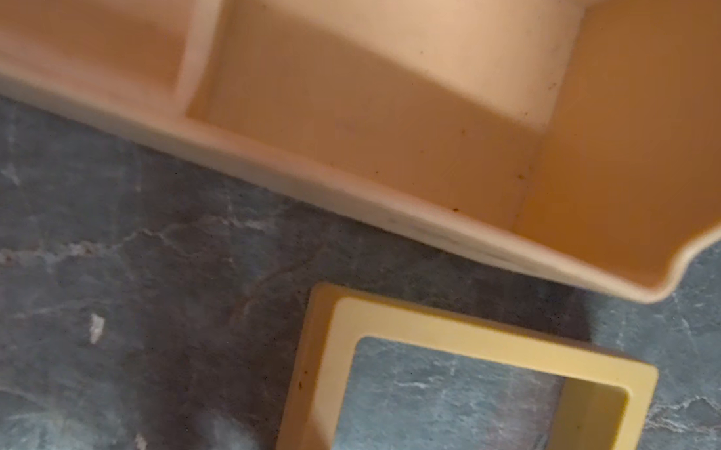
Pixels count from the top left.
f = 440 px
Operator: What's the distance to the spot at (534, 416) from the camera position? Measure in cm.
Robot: I'd estimate 13.6 centimetres.
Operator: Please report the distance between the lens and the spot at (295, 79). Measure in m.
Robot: Looks like 0.098 metres.
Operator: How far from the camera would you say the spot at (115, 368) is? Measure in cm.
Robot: Approximately 9.3 centimetres.
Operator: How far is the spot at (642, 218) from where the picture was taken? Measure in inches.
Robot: Depth: 3.5 inches.
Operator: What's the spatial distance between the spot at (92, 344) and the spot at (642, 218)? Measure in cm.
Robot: About 11.4 centimetres.
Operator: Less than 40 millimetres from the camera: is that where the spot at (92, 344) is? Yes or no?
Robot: no
